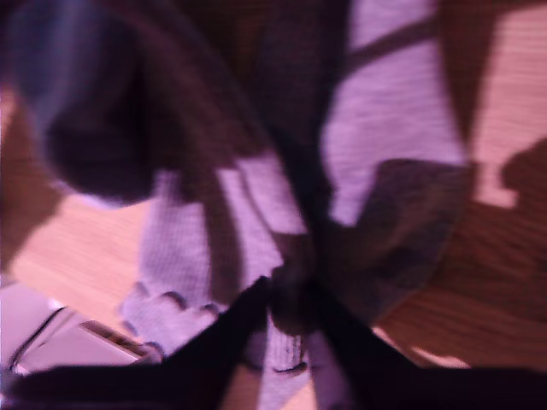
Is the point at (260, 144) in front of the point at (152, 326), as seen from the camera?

yes

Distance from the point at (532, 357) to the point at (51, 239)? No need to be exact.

From the point at (51, 239) to the point at (532, 357) it is 239 mm.

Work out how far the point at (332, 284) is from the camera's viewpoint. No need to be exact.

Measured from the camera, the point at (332, 284) is 130 mm away.

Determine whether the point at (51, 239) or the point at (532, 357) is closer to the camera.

Comparing the point at (51, 239) with the point at (532, 357), the nearer to the camera is the point at (532, 357).

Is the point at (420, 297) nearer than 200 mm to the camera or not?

yes

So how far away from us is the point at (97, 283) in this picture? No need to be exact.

Looking through the camera, the point at (97, 283) is about 217 mm away.

